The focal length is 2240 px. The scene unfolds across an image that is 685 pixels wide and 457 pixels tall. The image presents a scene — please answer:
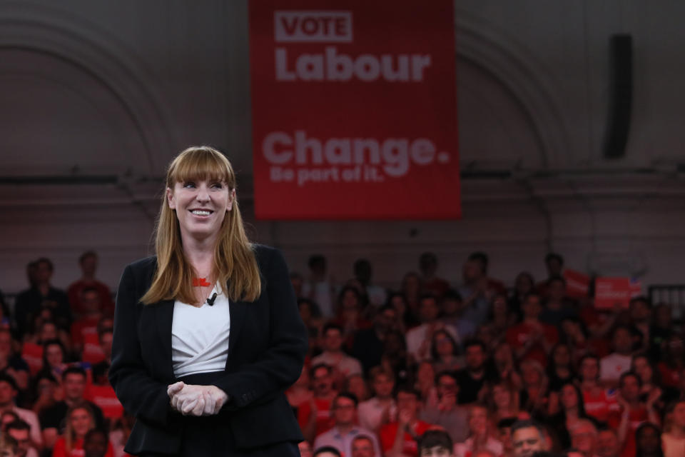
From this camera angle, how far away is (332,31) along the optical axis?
1663 cm

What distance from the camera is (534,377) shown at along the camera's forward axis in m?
15.0

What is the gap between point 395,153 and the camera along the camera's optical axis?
16572 mm

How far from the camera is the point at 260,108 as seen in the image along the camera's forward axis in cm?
1642

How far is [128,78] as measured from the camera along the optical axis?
74.4 ft

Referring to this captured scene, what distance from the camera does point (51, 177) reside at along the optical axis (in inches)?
898

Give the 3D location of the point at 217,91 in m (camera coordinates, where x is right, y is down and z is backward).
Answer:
(-1.27, -1.40, -22.84)

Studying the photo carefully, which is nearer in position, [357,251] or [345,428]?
[345,428]

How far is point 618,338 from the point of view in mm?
16634

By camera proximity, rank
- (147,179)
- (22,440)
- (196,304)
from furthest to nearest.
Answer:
1. (147,179)
2. (22,440)
3. (196,304)

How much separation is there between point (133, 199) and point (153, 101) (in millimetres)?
1020

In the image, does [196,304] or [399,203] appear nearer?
[196,304]

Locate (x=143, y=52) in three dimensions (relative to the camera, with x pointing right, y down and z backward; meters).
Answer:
(-2.01, -1.78, -22.66)

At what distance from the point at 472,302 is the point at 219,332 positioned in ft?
43.7

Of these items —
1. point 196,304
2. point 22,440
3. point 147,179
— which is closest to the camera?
point 196,304

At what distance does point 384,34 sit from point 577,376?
3.04m

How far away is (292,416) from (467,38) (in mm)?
18307

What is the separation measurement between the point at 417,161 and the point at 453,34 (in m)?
1.02

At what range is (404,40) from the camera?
16.7m

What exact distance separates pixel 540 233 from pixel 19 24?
581cm

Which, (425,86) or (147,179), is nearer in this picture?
(425,86)

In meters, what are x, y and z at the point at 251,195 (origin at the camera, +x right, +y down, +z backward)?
(-0.89, -0.33, -21.97)

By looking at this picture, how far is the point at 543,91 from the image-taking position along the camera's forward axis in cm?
2323
